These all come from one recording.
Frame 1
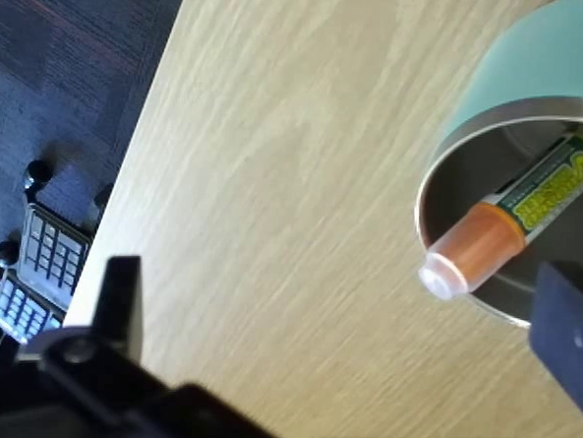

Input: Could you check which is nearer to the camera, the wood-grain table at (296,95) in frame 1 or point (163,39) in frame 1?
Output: wood-grain table at (296,95) in frame 1
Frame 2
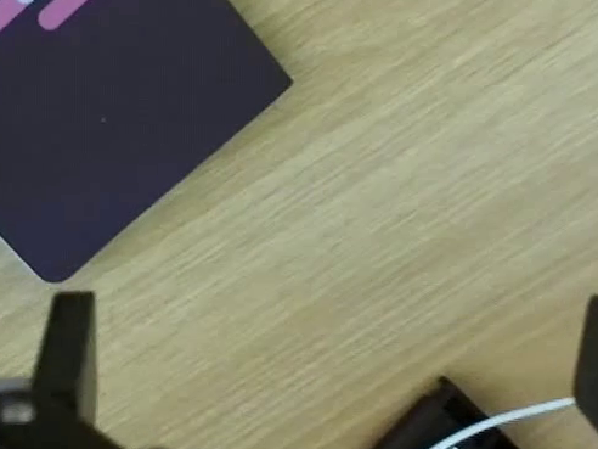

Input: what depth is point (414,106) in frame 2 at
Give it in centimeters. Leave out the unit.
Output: 39.3
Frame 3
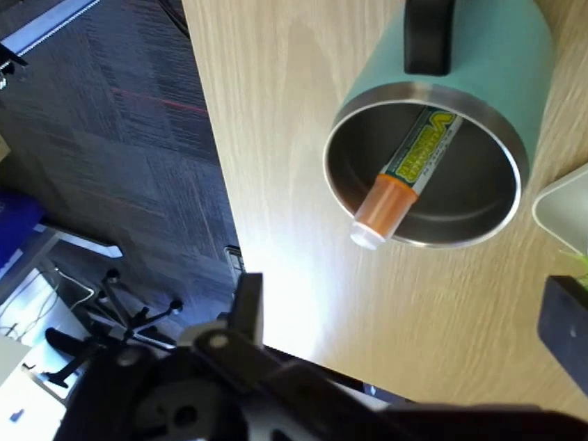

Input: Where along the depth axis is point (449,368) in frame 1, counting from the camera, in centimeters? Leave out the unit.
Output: 46.4
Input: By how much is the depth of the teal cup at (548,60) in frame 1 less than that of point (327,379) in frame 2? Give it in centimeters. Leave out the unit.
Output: 16.5
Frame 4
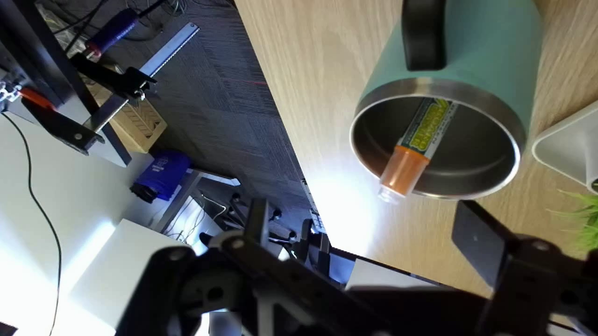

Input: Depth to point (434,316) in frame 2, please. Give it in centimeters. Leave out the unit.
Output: 42.4
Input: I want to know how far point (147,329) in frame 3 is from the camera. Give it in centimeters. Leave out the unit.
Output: 301.4
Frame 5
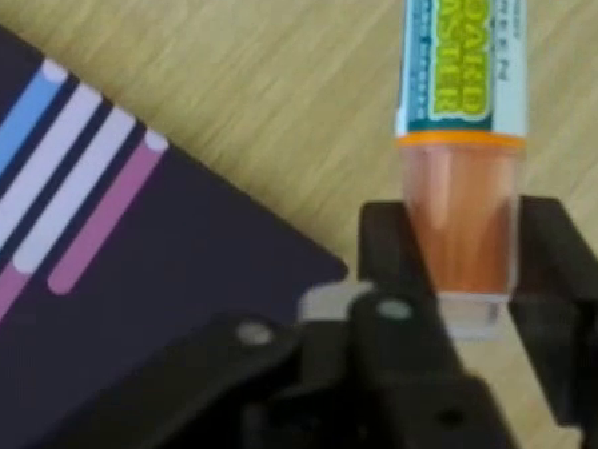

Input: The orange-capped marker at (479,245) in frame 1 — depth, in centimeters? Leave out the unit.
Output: 25.5
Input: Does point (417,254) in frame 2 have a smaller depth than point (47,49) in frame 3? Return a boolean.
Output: True
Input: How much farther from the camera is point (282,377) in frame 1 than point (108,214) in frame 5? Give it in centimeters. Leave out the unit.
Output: 21.4
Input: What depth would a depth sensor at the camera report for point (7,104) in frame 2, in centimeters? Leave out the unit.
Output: 33.7
